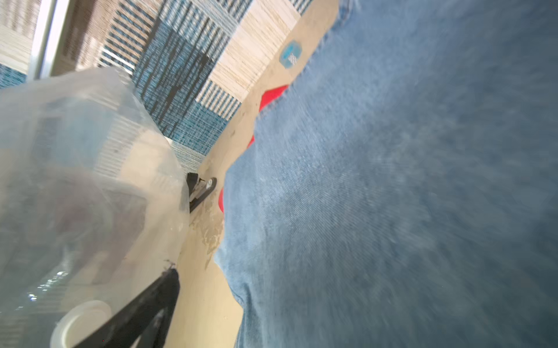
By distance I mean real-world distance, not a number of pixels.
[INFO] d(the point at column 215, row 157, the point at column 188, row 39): 28.3 cm
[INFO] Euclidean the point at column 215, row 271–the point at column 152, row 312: 34.1 cm
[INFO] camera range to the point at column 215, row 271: 38.1 cm
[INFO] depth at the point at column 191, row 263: 47.0 cm
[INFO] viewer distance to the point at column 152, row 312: 7.4 cm
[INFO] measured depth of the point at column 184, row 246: 52.8 cm
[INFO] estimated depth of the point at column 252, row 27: 48.4 cm
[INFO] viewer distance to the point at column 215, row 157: 58.6 cm
